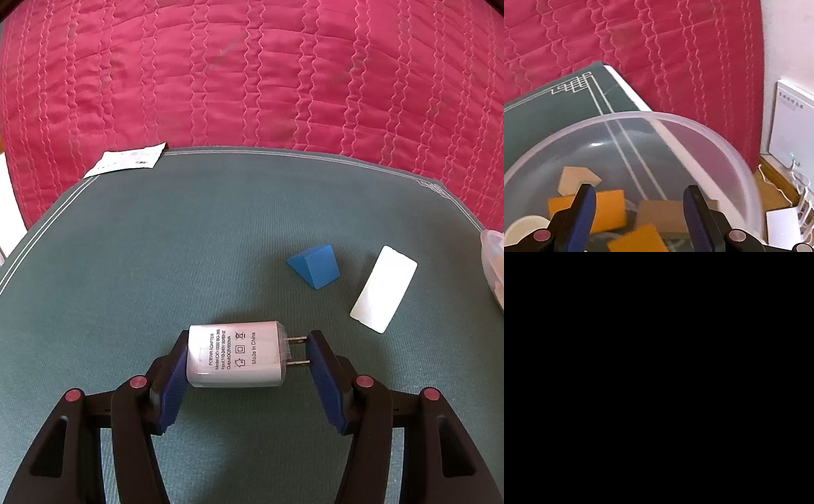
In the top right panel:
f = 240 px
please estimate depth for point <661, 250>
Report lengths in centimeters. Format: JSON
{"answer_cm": 12.7}

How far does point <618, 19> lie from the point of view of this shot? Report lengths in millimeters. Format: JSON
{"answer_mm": 466}

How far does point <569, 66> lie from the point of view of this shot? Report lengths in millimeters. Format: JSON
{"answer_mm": 468}

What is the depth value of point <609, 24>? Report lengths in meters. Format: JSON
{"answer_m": 0.462}

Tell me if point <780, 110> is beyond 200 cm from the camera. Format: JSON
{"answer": false}

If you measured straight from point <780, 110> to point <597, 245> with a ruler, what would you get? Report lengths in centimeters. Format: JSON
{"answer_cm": 78.3}

